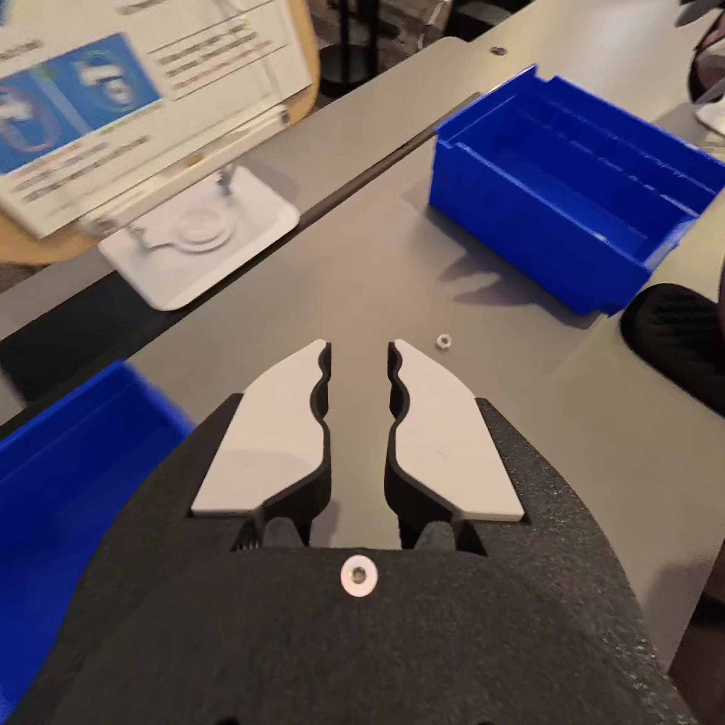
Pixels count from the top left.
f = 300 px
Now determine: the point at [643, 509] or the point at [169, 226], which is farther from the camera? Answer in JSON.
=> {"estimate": "point at [169, 226]"}
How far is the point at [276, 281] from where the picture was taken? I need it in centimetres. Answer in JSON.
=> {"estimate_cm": 39}
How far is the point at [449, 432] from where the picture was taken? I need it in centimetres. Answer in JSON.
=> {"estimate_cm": 8}
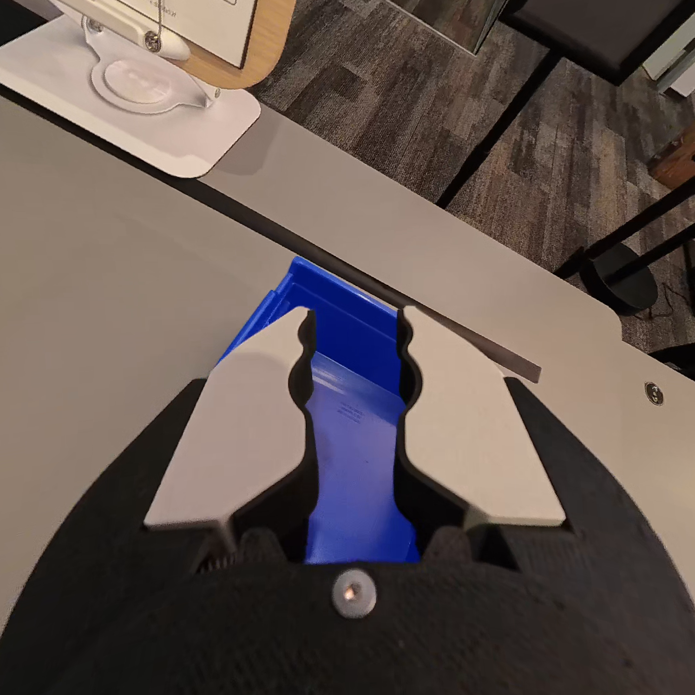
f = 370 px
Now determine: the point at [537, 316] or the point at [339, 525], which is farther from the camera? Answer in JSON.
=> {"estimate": "point at [537, 316]"}
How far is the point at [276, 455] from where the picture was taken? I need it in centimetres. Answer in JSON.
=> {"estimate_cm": 8}
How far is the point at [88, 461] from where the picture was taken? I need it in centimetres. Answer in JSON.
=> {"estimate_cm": 28}
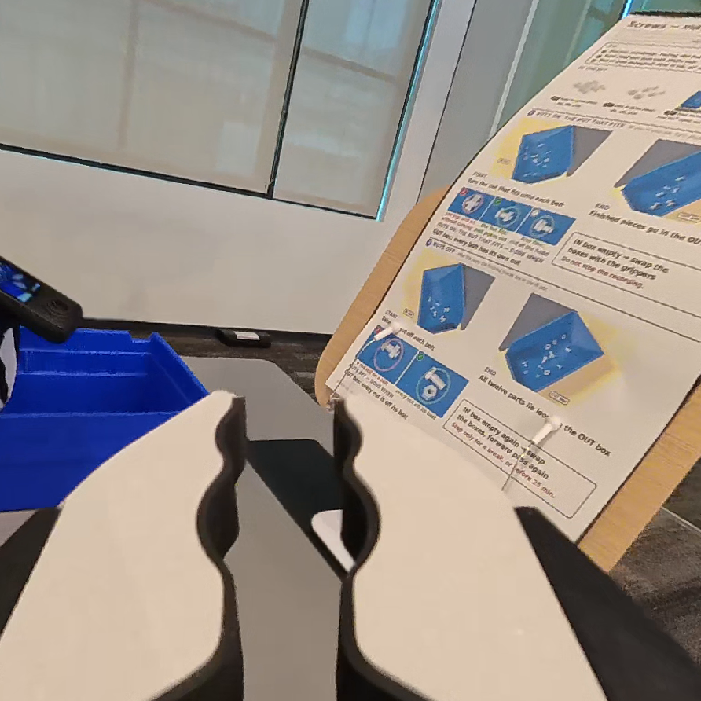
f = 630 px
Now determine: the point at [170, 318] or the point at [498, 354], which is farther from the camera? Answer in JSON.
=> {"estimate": "point at [170, 318]"}
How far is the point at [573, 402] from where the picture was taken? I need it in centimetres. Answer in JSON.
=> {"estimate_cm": 44}
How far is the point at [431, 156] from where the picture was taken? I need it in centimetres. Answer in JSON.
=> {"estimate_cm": 381}
